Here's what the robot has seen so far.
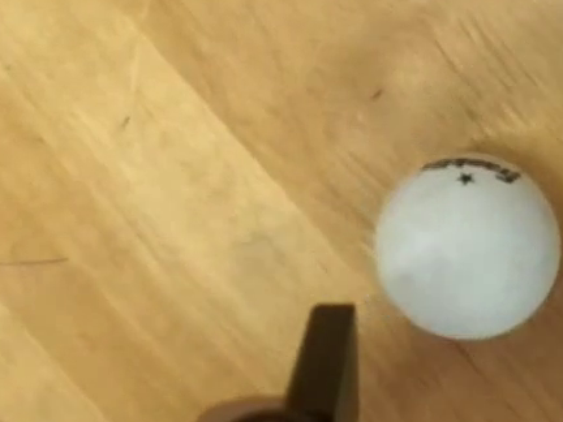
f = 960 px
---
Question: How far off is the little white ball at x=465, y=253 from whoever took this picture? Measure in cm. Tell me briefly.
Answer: 18.7 cm from the camera.

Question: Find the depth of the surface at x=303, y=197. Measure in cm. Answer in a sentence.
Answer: I'd say 23.2 cm.

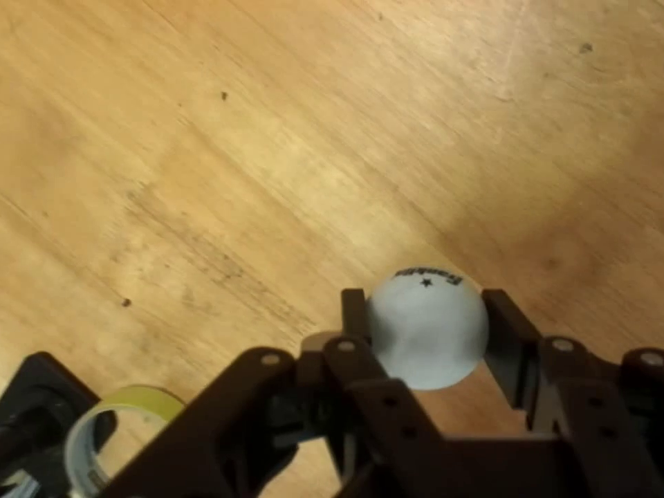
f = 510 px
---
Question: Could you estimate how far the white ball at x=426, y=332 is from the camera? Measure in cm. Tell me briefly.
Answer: 15.3 cm from the camera.

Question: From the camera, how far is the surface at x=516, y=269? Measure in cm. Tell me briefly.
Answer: 26.5 cm or so.

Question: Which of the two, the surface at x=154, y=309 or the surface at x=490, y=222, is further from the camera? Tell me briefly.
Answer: Looks like the surface at x=154, y=309.

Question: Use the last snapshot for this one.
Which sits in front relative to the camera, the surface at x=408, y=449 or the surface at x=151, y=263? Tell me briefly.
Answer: the surface at x=408, y=449

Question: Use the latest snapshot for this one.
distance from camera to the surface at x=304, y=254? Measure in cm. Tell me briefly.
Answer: About 29.0 cm from the camera.

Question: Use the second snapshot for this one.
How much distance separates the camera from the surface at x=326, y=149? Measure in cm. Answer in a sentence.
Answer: I'd say 27.8 cm.

